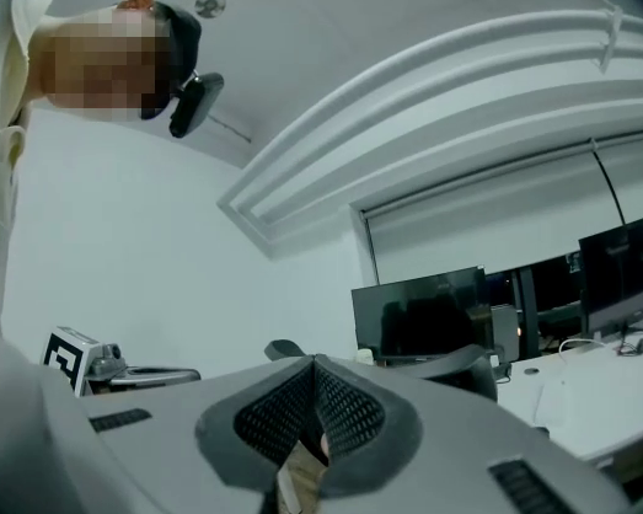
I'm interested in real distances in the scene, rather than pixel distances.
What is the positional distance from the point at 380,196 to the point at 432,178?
0.343m

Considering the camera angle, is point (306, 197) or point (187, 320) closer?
point (187, 320)

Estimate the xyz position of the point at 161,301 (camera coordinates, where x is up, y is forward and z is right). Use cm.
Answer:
(-25.6, 86.3, -93.1)

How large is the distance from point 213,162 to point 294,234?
952 mm

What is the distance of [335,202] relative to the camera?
1311 mm

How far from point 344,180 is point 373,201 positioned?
0.804 feet

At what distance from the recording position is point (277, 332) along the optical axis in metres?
1.476

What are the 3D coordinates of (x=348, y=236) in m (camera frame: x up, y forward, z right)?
(0.133, 1.200, 0.176)

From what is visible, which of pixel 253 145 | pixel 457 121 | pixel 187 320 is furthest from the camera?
pixel 253 145

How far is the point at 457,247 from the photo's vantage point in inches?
38.55

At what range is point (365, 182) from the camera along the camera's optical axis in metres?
1.173

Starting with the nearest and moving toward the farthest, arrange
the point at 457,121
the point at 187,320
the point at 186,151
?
the point at 457,121 → the point at 187,320 → the point at 186,151

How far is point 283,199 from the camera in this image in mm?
1463

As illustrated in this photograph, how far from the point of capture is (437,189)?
3.420ft

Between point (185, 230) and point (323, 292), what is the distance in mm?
1062

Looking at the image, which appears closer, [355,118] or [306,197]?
[355,118]

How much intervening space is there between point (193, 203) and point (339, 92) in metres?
1.181

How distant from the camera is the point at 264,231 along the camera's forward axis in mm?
1687

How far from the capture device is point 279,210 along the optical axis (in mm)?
1569

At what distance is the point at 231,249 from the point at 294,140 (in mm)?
915

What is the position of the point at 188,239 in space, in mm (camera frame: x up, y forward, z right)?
(126, 1097, -898)

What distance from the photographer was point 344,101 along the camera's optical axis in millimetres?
704

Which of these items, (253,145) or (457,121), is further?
(253,145)
